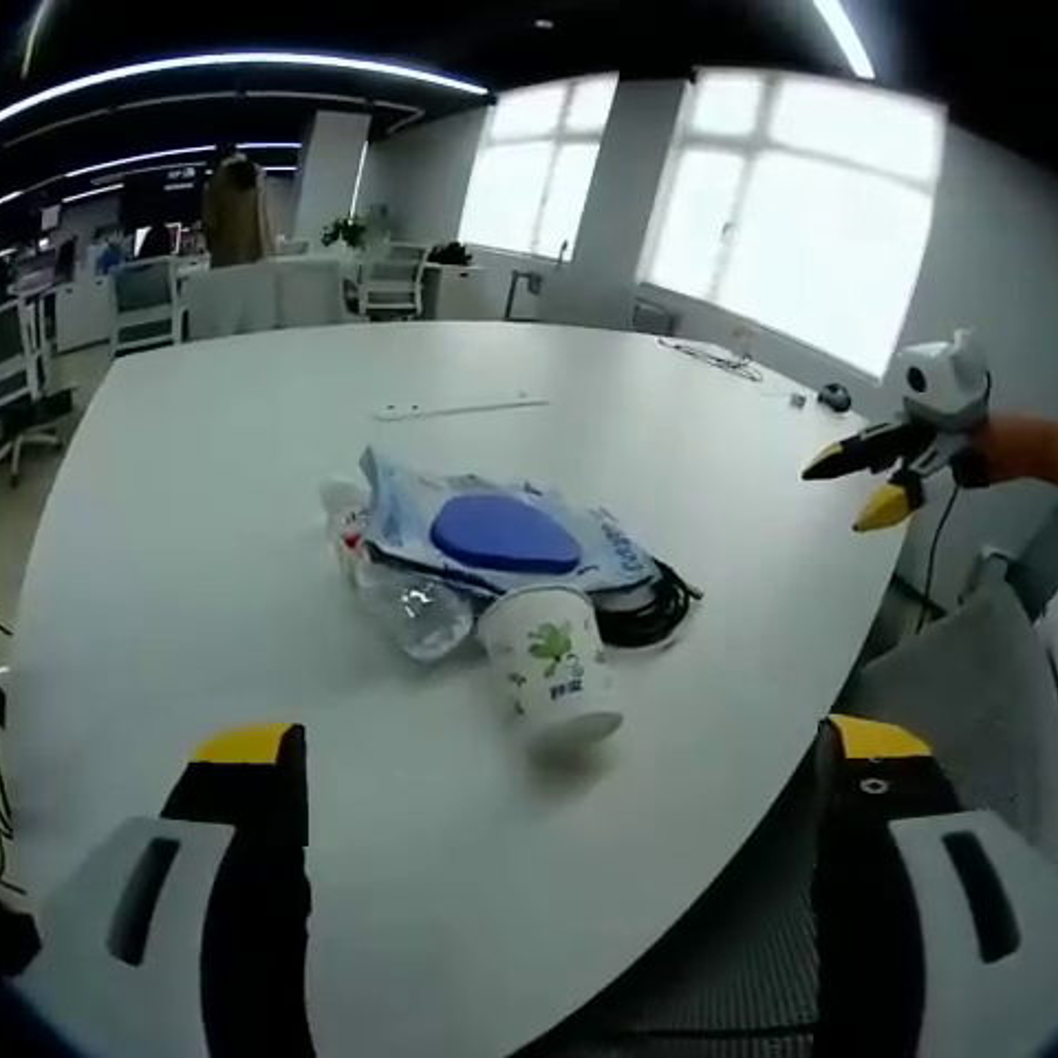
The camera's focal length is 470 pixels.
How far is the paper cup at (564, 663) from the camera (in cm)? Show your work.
Actual span ≈ 5.9 cm
Edges: (500, 685), (602, 650)
Span in the image = √((602 − 500)² + (685 − 650)²) = 108 px
Distance = focal length × actual span ÷ span in the image = 470 × 5.9 ÷ 108 = 25.7 cm
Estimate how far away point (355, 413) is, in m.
0.557
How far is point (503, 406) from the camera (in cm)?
67.9
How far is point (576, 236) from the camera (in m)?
3.021
